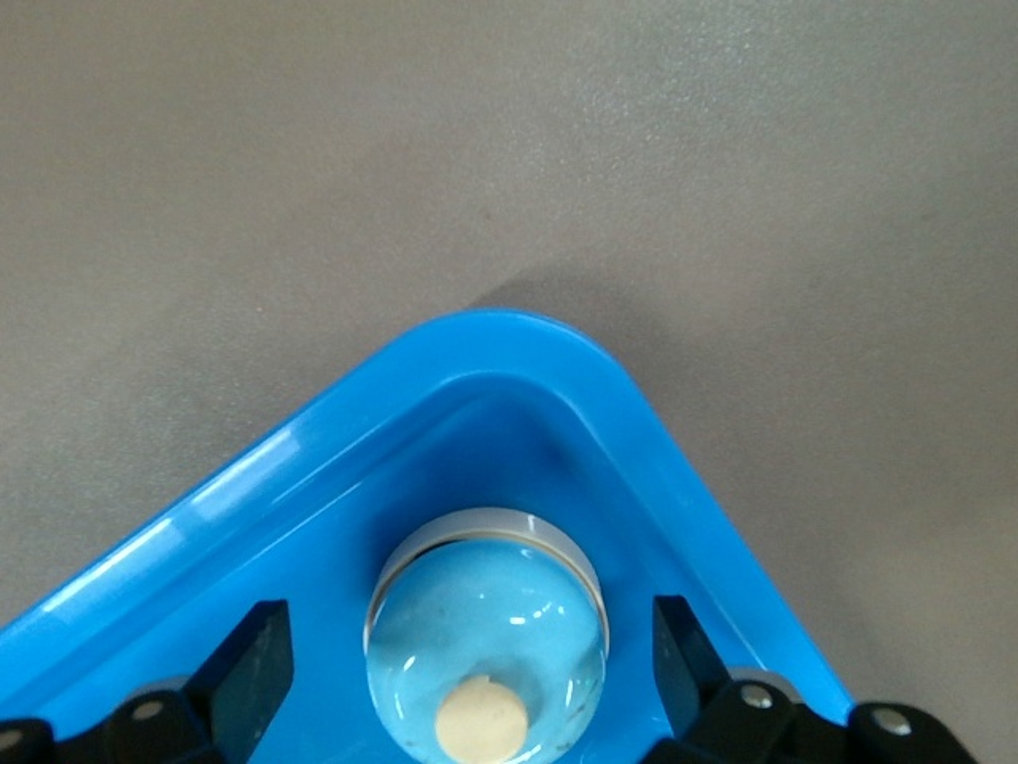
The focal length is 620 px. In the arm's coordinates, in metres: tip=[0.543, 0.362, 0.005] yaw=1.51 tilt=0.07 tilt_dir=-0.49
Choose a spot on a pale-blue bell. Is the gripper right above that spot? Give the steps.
Pale-blue bell: at (485, 629)
Spot straight below the gripper: (472, 608)
Offset right in the image ≈ 0.005 m
Offset up in the image ≈ 0.008 m, ignoring height (the point only appears below the landing spot because of the viewpoint)
Image right, in the arm's axes = (cos(yaw), sin(yaw)) = (cos(1.51), sin(1.51)) = (0.061, 0.998)
Image up, in the arm's axes = (-sin(yaw), cos(yaw)) = (-0.998, 0.061)
Move = offset right * image right + offset up * image up = 0.005 * (0.061, 0.998) + 0.008 * (-0.998, 0.061) = (-0.008, 0.005) m
Target = tip + move = (0.543, 0.362) + (-0.008, 0.005) = (0.535, 0.367) m
Distance to move = sqrt((-0.008)^2 + 0.005^2) = 0.009 m
Lined up (within 0.02 m)? 0.009 < 0.02, so yes
